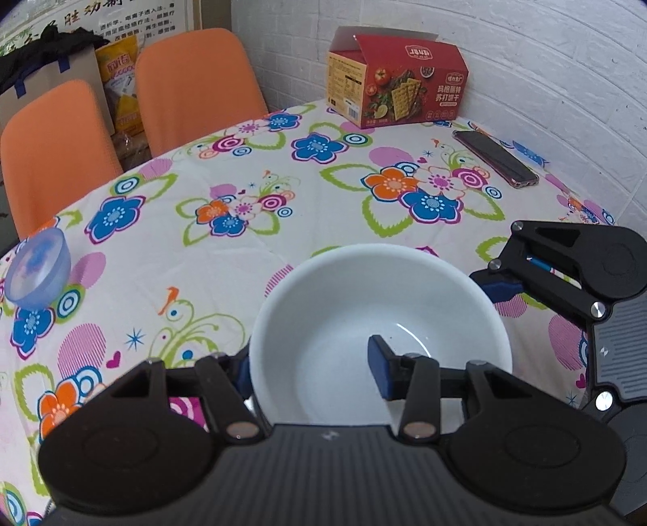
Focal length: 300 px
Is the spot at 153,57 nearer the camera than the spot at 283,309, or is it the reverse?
spot at 283,309
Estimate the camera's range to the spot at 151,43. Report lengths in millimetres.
784
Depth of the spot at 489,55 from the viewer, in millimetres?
406
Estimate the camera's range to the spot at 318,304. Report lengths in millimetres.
154
